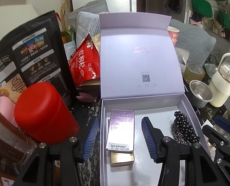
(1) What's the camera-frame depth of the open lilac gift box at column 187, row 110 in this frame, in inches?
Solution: 9.1
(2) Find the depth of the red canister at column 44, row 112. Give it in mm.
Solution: 128
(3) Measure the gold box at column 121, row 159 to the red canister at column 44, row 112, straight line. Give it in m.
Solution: 0.152
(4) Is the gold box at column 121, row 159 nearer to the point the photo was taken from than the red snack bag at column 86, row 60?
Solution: yes
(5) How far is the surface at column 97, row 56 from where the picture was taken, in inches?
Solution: 10.7
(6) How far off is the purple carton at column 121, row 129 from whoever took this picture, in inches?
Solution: 7.7
